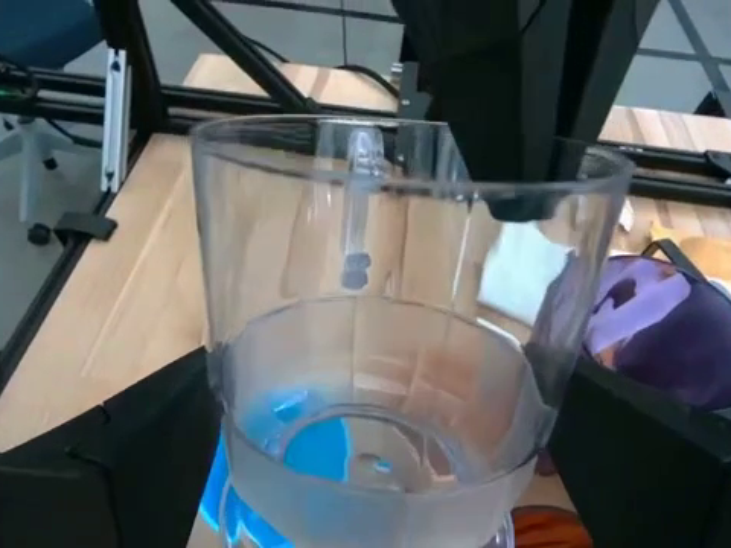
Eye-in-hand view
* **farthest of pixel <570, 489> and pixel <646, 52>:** pixel <646, 52>
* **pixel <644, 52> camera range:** 2.545 metres
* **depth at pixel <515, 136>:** 0.094 metres
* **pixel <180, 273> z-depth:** 0.482 metres
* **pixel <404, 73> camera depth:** 0.666 metres
